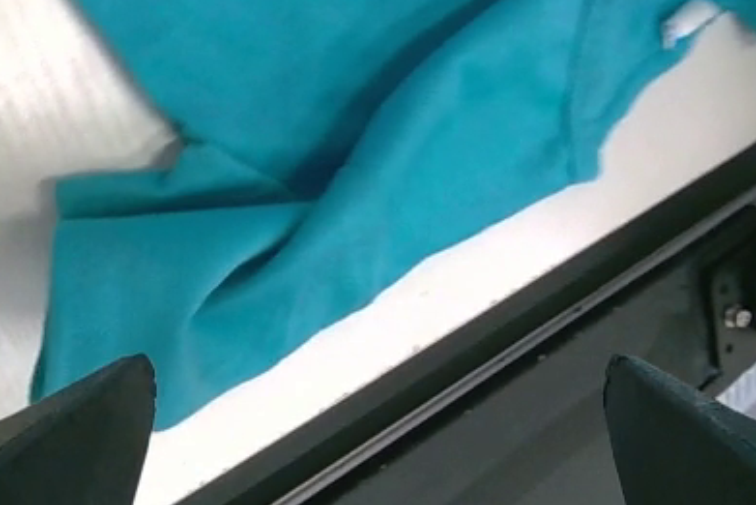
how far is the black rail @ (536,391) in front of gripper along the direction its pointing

The black rail @ (536,391): 10.8 cm.

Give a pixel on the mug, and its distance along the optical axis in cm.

The camera can't see the mug from here.

